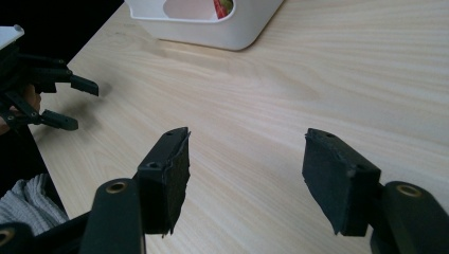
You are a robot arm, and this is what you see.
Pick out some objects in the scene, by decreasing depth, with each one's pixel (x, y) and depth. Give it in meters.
gray knitted cloth: [27, 202]; 0.325 m
white plastic basket: [192, 21]; 0.251 m

